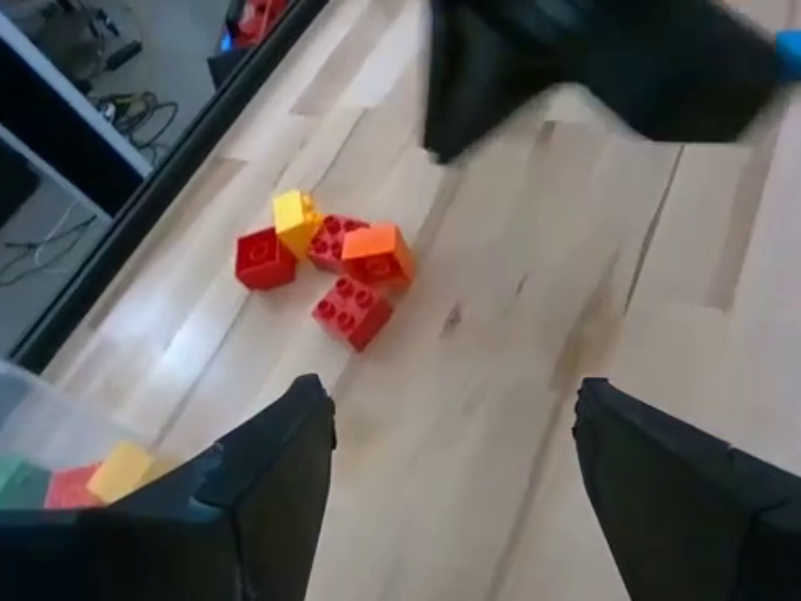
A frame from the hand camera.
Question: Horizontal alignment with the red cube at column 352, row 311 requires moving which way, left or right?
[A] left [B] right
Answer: [A]

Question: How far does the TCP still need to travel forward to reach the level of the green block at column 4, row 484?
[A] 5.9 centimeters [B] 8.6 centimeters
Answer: [B]

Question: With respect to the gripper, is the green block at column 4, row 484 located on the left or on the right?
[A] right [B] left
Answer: [B]

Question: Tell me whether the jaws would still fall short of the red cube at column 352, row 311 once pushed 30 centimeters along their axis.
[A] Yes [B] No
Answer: [B]

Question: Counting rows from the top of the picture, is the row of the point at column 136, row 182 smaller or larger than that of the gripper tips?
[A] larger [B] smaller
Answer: [B]

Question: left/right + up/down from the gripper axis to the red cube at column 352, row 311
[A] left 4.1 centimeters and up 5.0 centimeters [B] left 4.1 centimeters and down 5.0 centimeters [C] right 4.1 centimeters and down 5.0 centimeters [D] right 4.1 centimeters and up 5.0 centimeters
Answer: [B]

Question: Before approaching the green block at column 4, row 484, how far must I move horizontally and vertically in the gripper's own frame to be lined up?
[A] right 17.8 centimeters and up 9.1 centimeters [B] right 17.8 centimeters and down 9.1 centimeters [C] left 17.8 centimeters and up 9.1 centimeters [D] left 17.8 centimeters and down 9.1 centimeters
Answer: [D]

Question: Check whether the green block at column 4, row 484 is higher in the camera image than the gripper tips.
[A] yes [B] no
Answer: [B]

